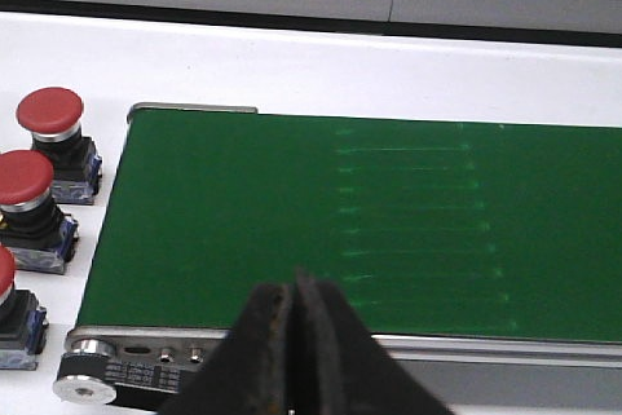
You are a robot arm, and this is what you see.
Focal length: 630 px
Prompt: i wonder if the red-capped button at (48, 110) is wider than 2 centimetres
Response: Yes.

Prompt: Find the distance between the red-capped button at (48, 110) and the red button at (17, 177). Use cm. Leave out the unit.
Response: 5.3

